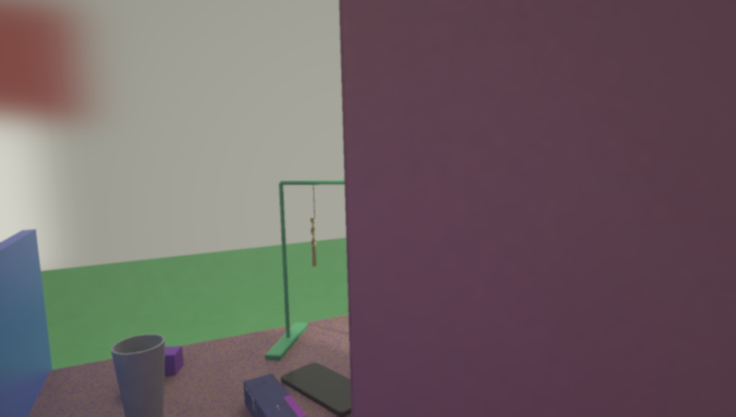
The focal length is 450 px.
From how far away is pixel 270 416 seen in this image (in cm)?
59.0

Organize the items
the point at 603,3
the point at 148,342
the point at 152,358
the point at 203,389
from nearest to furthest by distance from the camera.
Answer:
the point at 603,3 → the point at 152,358 → the point at 148,342 → the point at 203,389

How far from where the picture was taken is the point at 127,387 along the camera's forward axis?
0.623 m

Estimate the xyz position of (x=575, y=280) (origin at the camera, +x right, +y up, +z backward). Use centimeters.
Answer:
(9.1, -3.1, -19.9)

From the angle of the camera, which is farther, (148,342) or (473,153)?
(148,342)

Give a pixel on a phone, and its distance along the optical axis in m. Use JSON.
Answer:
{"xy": [322, 387], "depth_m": 0.715}

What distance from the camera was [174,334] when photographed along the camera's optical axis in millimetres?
2591

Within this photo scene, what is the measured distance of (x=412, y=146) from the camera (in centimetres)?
20.5

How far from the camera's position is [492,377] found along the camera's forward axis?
0.692 feet

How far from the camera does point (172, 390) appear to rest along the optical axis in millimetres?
734

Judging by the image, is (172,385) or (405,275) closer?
(405,275)

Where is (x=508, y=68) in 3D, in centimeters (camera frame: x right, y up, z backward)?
(6.0, 6.0, -19.3)

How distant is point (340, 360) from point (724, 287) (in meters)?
0.710

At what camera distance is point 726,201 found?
0.184 meters

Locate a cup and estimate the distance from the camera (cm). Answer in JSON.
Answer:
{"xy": [141, 374], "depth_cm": 62.2}

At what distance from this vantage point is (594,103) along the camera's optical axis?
0.188 m

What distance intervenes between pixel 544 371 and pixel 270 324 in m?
2.654

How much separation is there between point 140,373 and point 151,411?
0.205 feet

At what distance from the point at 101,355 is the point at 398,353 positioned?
2.614m
